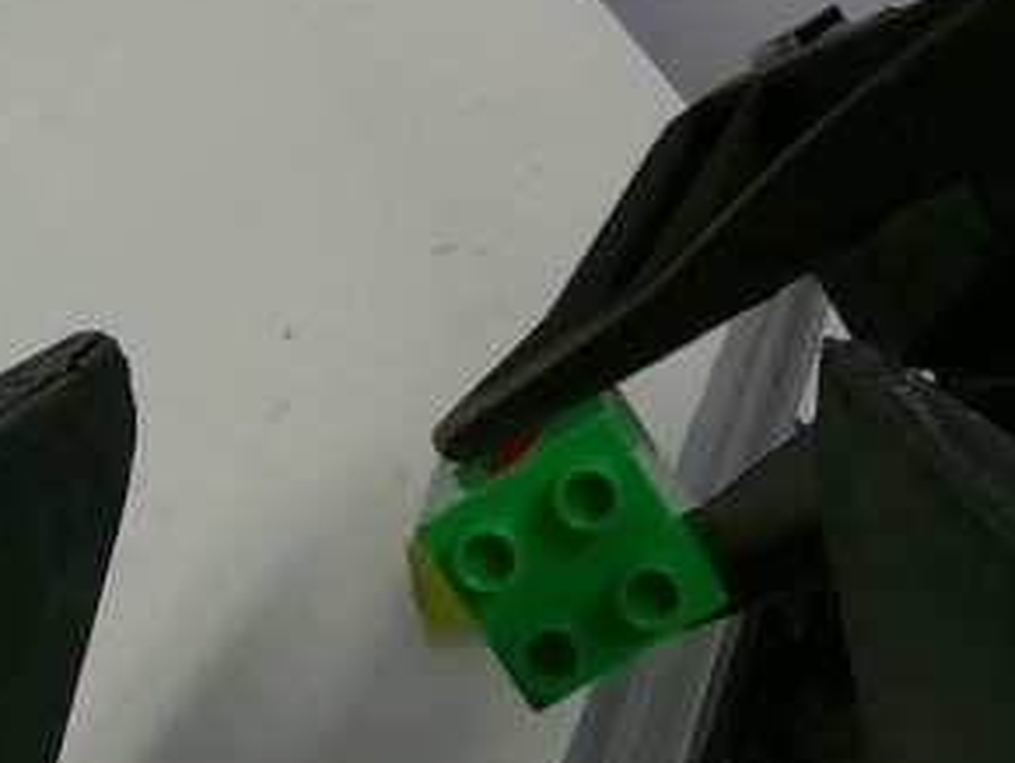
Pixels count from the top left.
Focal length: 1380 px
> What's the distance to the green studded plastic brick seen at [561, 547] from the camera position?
19.0 cm
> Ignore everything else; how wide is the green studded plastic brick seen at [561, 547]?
3.1 cm
